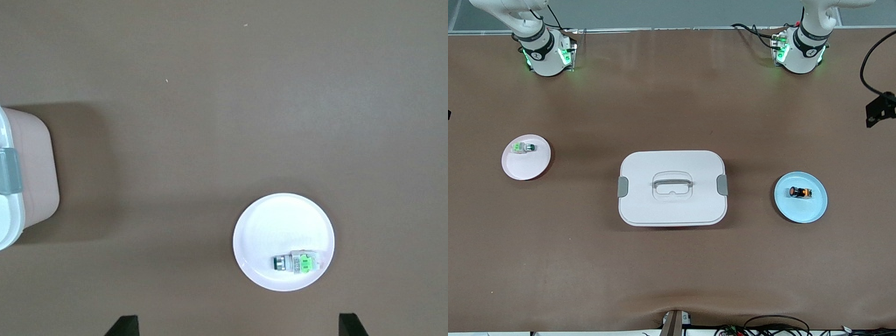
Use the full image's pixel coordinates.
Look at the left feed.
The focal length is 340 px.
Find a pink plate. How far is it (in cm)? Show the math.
Pixel: (283, 222)
Edges: (232, 242), (334, 242)
Apparent size = 334 - 232 = 102 px
Real size ≈ 18.5 cm
Depth = focal length * real size / apparent size = 340 * 18.5 / 102 = 61.7 cm
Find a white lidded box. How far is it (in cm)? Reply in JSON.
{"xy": [6, 213], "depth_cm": 48.1}
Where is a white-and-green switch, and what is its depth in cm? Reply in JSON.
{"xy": [295, 264], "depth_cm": 61.6}
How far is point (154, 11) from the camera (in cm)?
57.8
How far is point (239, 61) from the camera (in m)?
0.587
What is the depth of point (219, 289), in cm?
65.1
